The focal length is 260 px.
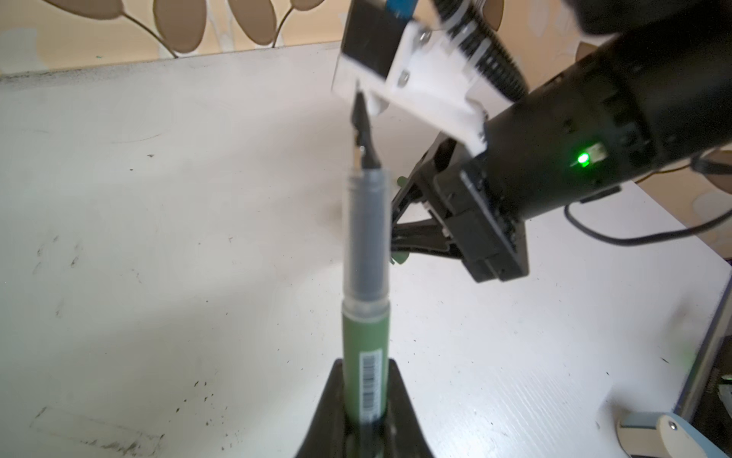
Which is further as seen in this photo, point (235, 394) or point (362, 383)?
point (235, 394)

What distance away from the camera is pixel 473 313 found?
284 millimetres

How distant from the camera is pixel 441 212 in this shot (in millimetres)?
141

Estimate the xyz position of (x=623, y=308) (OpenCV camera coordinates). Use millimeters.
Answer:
(335, 97, 331)

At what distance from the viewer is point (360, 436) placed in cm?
6.7

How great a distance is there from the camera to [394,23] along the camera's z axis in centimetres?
11.6

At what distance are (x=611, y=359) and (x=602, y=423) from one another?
72 mm

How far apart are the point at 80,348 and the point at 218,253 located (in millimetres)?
115

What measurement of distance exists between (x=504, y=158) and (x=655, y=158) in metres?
0.05

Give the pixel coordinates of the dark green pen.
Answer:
(365, 254)

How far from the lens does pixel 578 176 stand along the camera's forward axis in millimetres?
114

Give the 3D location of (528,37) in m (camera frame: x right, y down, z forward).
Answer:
(0.382, -0.418, 0.596)

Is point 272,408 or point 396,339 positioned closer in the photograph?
point 272,408

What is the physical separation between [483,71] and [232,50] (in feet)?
1.61

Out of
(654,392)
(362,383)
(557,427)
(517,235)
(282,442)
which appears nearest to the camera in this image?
(362,383)

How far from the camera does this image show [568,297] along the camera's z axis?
32.2 cm

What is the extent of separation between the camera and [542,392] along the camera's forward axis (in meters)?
0.26

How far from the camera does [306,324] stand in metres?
0.24
